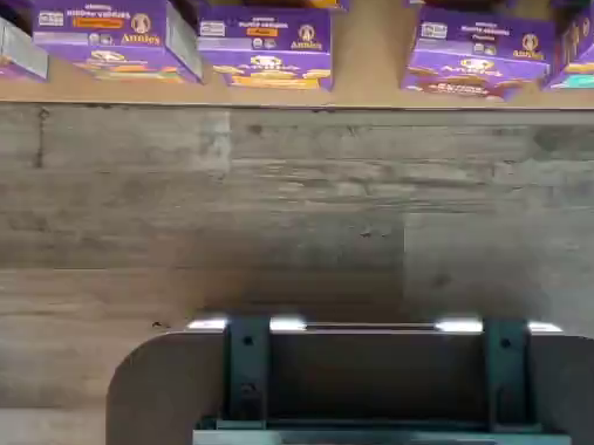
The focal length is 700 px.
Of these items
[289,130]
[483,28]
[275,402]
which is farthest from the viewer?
[289,130]

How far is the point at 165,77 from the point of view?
88.7 centimetres

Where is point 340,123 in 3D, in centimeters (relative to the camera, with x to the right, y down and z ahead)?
(6.1, -13.9, 98.7)

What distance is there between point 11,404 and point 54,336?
0.115m

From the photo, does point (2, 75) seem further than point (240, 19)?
Yes

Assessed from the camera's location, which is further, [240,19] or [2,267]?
[2,267]

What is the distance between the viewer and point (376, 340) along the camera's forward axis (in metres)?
0.657

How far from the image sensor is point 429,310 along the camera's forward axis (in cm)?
98.0

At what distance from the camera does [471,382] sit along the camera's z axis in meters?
0.648

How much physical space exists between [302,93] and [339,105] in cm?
5.0

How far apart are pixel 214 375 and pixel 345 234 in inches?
14.97

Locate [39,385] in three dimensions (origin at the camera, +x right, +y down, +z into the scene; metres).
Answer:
(-0.363, 0.231, 1.020)

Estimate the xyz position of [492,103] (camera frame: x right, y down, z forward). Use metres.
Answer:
(0.255, -0.155, 0.915)

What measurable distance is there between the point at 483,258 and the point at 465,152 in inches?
5.85

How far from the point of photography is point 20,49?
34.15 inches

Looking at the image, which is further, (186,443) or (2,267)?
(2,267)

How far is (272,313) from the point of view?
99.6cm

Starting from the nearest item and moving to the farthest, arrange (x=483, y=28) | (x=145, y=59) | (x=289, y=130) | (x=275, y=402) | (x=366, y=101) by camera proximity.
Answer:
(x=275, y=402), (x=483, y=28), (x=145, y=59), (x=366, y=101), (x=289, y=130)

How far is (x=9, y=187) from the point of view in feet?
3.343

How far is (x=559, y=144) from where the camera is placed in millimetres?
963

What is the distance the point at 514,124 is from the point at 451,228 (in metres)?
0.168

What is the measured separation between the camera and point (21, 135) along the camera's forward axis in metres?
1.016

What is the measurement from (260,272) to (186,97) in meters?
0.259
